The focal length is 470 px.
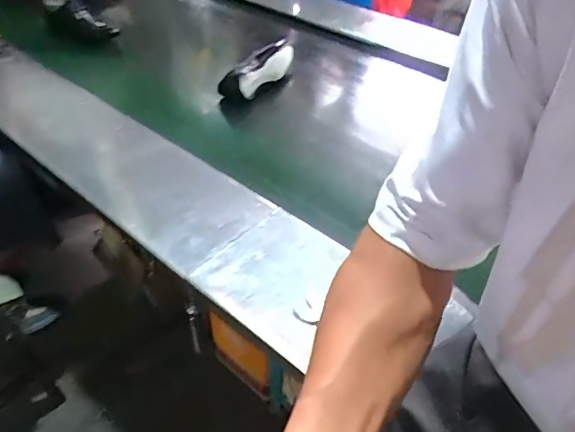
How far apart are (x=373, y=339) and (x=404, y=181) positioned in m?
0.120

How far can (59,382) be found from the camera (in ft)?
4.477

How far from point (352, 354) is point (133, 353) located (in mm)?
1380

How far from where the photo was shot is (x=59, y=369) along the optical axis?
1.414m

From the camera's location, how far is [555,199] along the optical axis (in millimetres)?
270

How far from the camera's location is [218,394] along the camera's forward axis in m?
1.368

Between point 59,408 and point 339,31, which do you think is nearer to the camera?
point 59,408

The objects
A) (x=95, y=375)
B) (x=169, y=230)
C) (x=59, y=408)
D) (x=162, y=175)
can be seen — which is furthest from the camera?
(x=95, y=375)

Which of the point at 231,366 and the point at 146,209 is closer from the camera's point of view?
the point at 146,209

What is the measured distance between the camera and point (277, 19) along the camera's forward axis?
5.241 ft

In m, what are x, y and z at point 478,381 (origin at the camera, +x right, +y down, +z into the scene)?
(0.191, 0.166, 0.466)

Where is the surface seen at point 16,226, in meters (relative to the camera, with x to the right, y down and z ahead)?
(-0.676, 0.026, 1.163)

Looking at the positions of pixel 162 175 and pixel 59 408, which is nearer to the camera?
pixel 162 175

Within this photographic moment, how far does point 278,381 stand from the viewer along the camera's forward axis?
1.174 meters

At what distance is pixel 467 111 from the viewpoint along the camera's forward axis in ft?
0.980

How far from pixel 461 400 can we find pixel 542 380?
14.8 cm

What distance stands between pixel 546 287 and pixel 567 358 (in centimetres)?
4.8

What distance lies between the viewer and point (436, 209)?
0.331 metres

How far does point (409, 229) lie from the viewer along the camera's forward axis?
349 millimetres

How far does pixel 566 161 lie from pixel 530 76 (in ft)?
0.172

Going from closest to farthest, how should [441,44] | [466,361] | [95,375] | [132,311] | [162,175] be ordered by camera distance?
[466,361]
[162,175]
[95,375]
[132,311]
[441,44]

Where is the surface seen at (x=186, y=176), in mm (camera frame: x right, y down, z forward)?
(-213, -84, 979)

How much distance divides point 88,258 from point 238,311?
96.5 cm
